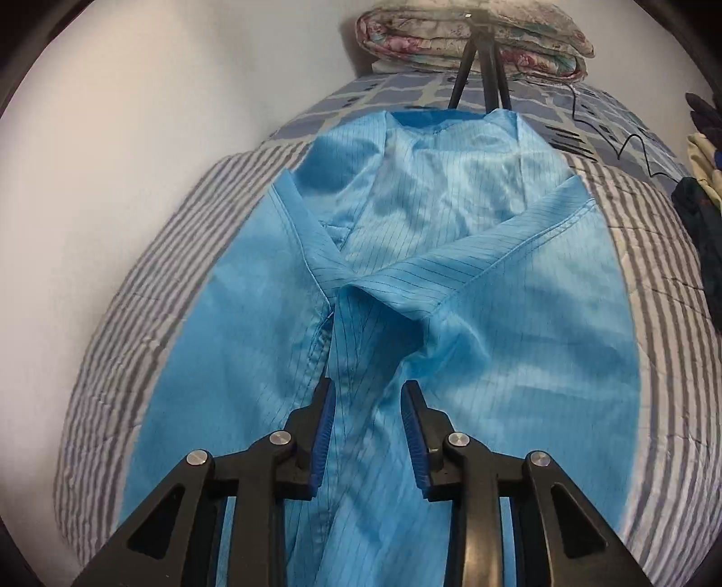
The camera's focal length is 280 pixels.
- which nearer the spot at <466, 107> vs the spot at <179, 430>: the spot at <179, 430>
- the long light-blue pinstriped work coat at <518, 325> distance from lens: 143 millimeters
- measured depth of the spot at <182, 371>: 181 millimeters
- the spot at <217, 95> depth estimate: 352 millimeters
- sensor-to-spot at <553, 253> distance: 159 millimeters
